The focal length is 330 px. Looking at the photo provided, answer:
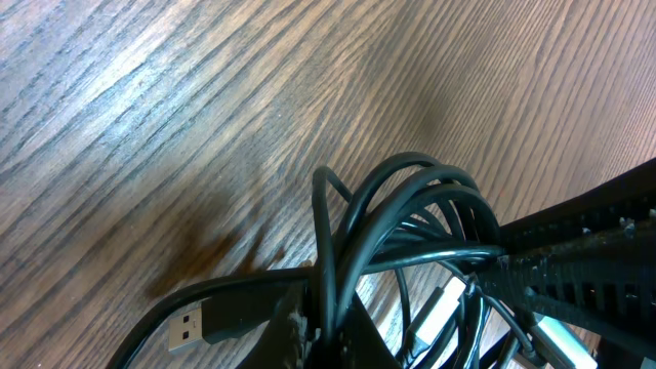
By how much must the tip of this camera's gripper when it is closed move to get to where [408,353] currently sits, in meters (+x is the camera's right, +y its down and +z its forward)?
(0.030, 0.029, 0.028)

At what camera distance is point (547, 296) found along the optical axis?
106mm

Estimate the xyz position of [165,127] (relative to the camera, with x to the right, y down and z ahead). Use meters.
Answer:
(-0.063, -0.022, 0.128)

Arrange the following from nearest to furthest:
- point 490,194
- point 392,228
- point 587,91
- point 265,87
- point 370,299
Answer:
point 392,228, point 265,87, point 370,299, point 490,194, point 587,91

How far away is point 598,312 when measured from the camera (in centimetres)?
10.0

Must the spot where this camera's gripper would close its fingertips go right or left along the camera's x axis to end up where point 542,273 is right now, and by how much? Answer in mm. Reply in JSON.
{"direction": "right", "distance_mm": 67}

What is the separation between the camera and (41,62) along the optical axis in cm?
11.1

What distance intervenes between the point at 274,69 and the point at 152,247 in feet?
0.291

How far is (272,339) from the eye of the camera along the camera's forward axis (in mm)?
63

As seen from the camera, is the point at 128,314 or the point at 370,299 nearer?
the point at 128,314

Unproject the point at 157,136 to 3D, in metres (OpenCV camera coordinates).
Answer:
(-0.066, -0.018, 0.127)

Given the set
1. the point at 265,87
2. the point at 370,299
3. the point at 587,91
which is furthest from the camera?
the point at 587,91

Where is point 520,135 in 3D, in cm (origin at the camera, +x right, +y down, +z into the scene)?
(12.6, -3.2, 21.8)

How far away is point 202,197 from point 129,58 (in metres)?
0.058

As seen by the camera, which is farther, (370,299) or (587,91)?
(587,91)

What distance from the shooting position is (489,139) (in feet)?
0.675

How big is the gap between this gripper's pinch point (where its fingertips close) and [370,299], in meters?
0.083

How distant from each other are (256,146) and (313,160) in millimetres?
27

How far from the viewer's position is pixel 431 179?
10.2 cm

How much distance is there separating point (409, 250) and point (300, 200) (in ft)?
0.207

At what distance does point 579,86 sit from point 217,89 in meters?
0.260

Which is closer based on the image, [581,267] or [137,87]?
[581,267]

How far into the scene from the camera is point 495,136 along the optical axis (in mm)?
208

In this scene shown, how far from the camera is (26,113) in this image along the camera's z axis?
0.360ft

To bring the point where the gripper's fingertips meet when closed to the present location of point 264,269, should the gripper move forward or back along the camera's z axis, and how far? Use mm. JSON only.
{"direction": "forward", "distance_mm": 51}

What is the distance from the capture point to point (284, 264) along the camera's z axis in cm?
15.1
